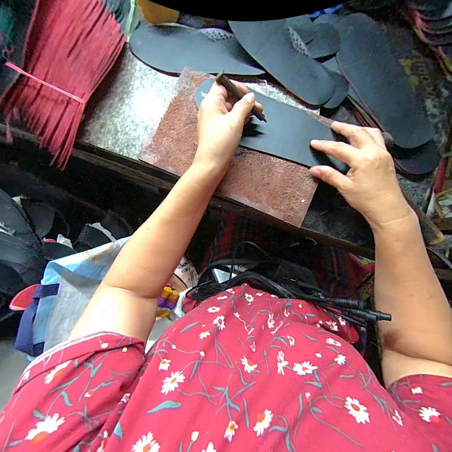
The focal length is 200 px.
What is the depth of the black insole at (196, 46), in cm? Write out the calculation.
Endpoints: (130, 50), (247, 53)
Real span ≈ 20.9 cm
Apparent span = √((247 − 130)² + (53 − 50)²) = 117 px
Depth = focal length × real span / apparent span = 200 × 20.9 / 117 = 35.7 cm
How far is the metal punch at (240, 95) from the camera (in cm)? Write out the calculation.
Endpoints: (217, 74), (265, 122)
Real span ≈ 9.3 cm
Apparent span = √((265 − 217)² + (122 − 74)²) = 68 px
Depth = focal length × real span / apparent span = 200 × 9.3 / 68 = 27.4 cm
